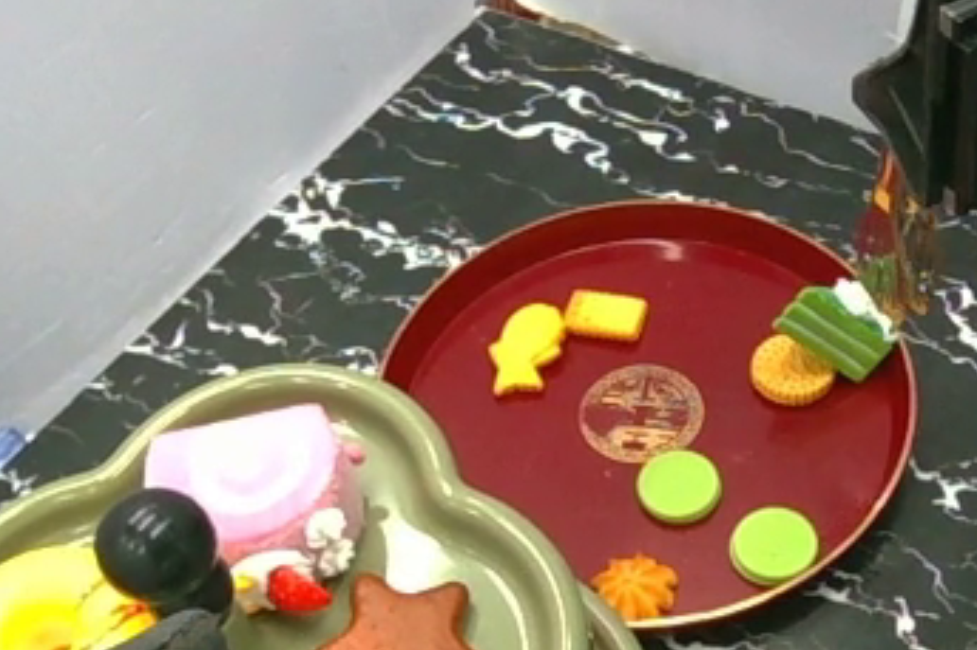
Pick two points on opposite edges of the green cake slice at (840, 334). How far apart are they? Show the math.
True span ≈ 6.1 cm
Edge pixels: (794, 303), (881, 362)
Span in pixels = √((881 - 794)² + (362 - 303)²) = 105 px
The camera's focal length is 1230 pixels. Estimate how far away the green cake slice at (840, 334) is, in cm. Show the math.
Depth = focal length · true span / span in pixels = 1230 · 6.1 / 105 = 71.5 cm
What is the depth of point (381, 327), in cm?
76.7
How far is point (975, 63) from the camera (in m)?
0.409
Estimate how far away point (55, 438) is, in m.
0.737
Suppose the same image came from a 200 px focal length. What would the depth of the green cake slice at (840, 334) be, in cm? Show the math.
Depth = focal length · true span / span in pixels = 200 · 6.1 / 105 = 11.6 cm
